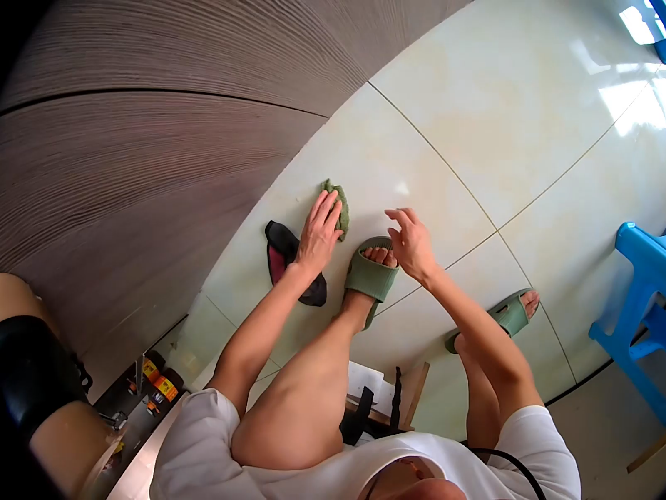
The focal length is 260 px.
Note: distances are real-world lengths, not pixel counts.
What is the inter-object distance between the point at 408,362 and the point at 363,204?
18.16 inches

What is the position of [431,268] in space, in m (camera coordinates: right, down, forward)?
(0.156, 0.030, 0.387)

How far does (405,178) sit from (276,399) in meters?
0.428

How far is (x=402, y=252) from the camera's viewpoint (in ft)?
1.359

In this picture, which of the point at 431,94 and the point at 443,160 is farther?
the point at 443,160

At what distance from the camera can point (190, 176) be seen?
0.205 metres

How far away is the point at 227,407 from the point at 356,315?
337 millimetres

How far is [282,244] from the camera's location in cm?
60.1

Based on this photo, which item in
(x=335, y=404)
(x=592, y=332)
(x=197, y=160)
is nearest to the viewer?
(x=197, y=160)

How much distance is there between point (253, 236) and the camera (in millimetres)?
640

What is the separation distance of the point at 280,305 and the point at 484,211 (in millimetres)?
428

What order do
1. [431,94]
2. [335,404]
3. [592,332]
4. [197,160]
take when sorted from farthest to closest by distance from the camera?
[592,332]
[431,94]
[335,404]
[197,160]

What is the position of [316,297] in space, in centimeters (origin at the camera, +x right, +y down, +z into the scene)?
(-4.0, 11.4, 61.3)

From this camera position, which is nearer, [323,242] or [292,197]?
[323,242]

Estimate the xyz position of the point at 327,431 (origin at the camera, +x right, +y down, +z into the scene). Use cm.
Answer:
(-1.2, 18.5, 21.4)

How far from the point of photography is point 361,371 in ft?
1.858

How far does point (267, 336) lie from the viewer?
38.6 cm

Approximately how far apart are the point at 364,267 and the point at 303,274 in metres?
0.129

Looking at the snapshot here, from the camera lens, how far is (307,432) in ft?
0.626

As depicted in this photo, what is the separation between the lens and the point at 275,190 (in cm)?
57.0

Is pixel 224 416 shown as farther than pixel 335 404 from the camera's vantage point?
No

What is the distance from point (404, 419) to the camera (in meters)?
0.469

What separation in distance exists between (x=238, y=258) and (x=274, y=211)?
0.198 metres
